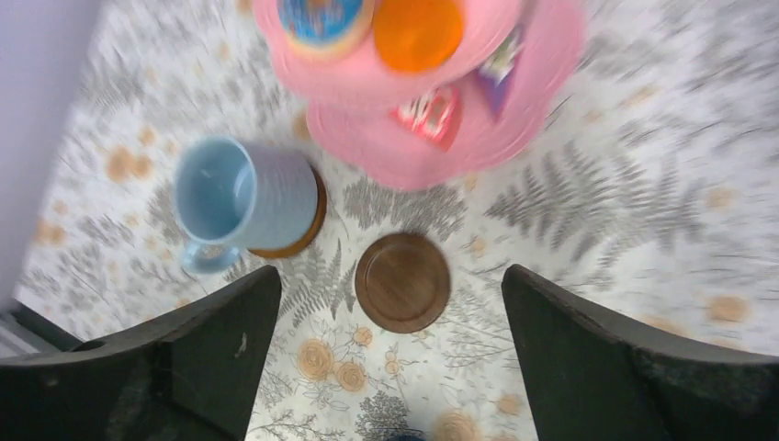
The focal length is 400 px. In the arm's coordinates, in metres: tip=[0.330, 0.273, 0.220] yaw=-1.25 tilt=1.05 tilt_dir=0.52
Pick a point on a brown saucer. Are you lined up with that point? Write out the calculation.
Brown saucer: at (401, 279)
Going straight down, the gripper lands at: (474, 277)
Gap right in the image: about -0.065 m
Gap up in the image: about -0.001 m
Image right, in the arm's axes = (cos(yaw), sin(yaw)) = (cos(-1.25), sin(-1.25)) = (0.315, -0.949)
Image up, in the arm's axes = (-sin(yaw), cos(yaw)) = (0.949, 0.315)
Move = gap right * image right + gap up * image up = -0.065 * (0.315, -0.949) + (-0.001) * (0.949, 0.315) = (-0.021, 0.061) m
New position = tip + move = (0.330, 0.273) + (-0.021, 0.061) = (0.309, 0.334) m
Distance to move = sqrt((-0.021)^2 + 0.061^2) = 0.065 m
Lined up (within 0.02 m)? 0.065 >= 0.02, so no
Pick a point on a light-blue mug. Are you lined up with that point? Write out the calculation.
Light-blue mug: at (239, 187)
Going straight down, the gripper lands at: (474, 277)
Gap right in the image: about -0.216 m
Gap up in the image: about 0.089 m
Image right, in the arm's axes = (cos(yaw), sin(yaw)) = (cos(-1.25), sin(-1.25)) = (0.315, -0.949)
Image up, in the arm's axes = (-sin(yaw), cos(yaw)) = (0.949, 0.315)
Move = gap right * image right + gap up * image up = -0.216 * (0.315, -0.949) + 0.089 * (0.949, 0.315) = (0.016, 0.233) m
New position = tip + move = (0.330, 0.273) + (0.016, 0.233) = (0.346, 0.506) m
Distance to move = sqrt(0.016^2 + 0.233^2) = 0.234 m
Lined up (within 0.02 m)? 0.234 >= 0.02, so no
